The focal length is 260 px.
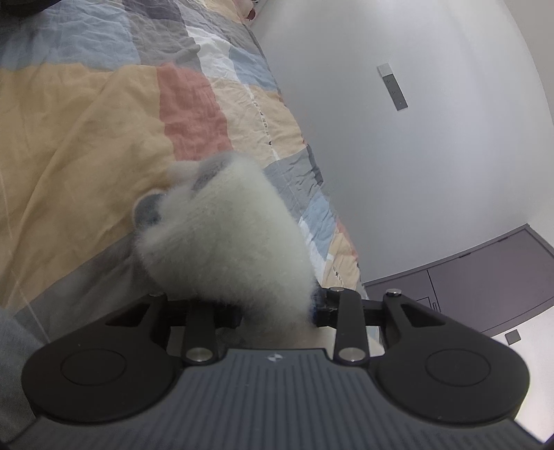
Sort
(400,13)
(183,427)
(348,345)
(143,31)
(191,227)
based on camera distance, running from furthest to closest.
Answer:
(400,13) > (143,31) > (191,227) > (348,345) > (183,427)

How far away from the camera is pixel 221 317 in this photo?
0.092 m

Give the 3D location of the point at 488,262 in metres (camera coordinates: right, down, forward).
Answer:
(1.617, 0.336, 1.460)

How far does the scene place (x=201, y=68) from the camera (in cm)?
47.1

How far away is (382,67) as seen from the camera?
4.864 feet

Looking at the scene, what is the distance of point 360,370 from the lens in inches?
2.08

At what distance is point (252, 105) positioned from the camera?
2.121ft

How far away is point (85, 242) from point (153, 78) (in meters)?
0.253

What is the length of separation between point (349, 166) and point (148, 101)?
1696 mm

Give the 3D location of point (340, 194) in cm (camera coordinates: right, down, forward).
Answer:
(48.2, -18.2, 191.7)

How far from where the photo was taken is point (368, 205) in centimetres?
188.3

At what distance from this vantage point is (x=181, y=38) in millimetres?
427

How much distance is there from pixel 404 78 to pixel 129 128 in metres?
1.832

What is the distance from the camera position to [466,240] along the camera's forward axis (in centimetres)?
170.7

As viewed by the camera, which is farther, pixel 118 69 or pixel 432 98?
pixel 432 98

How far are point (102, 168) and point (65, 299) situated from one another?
13.1 centimetres

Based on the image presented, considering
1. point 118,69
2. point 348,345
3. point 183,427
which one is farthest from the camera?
point 118,69

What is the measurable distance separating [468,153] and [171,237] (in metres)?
2.079

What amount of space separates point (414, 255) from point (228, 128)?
6.337 ft

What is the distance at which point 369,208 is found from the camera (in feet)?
6.189

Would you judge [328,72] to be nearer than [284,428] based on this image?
No

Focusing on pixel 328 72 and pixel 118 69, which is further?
pixel 328 72

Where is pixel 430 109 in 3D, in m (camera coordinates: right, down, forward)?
(1.094, -0.768, 1.483)
